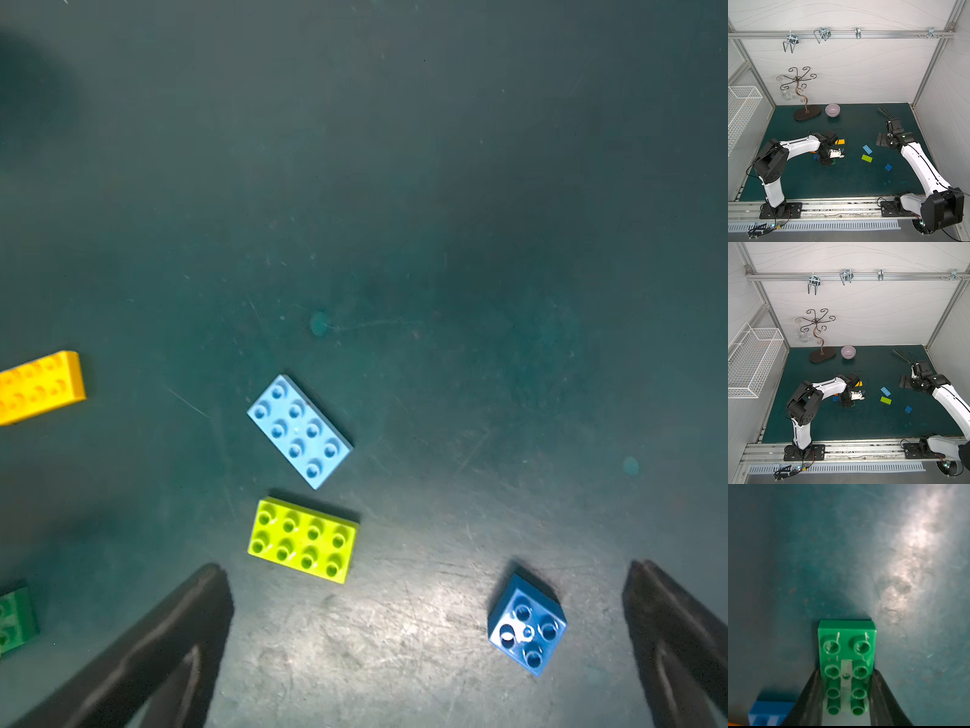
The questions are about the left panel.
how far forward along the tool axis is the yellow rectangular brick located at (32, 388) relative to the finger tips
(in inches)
About 7.4 in.
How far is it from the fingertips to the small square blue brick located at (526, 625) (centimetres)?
About 17.9 cm.
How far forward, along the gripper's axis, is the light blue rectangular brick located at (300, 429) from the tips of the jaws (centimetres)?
About 15.5 cm.
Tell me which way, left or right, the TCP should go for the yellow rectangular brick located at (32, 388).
Left.
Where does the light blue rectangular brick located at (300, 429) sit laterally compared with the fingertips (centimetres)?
Left: 7.3 cm.
